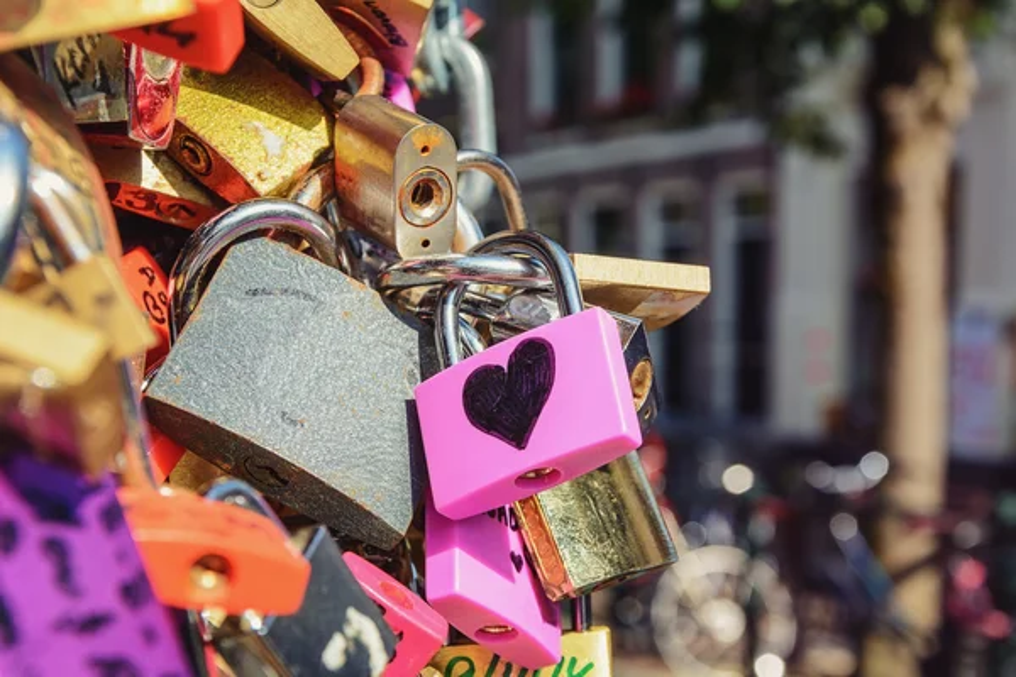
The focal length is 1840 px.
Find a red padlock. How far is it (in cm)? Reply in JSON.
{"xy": [149, 297], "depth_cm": 40.5}
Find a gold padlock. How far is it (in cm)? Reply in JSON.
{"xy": [395, 176], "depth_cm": 40.0}
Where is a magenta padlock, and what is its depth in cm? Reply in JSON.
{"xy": [524, 398], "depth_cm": 38.9}
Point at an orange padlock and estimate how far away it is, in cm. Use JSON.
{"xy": [214, 554], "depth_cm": 31.7}
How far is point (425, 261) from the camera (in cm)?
40.3
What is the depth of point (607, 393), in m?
0.38
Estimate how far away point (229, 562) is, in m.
0.32
